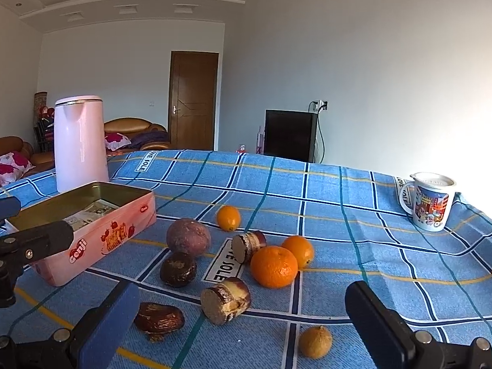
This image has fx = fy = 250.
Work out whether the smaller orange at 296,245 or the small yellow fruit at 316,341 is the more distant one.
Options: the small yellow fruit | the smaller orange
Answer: the smaller orange
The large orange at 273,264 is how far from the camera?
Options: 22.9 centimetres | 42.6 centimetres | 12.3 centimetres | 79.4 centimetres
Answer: 22.9 centimetres
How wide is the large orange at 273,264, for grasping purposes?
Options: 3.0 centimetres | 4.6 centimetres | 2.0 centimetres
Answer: 4.6 centimetres
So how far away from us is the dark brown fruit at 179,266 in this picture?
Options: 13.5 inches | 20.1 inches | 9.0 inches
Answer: 9.0 inches
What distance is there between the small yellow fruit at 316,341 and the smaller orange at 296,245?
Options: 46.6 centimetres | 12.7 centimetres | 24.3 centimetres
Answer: 12.7 centimetres
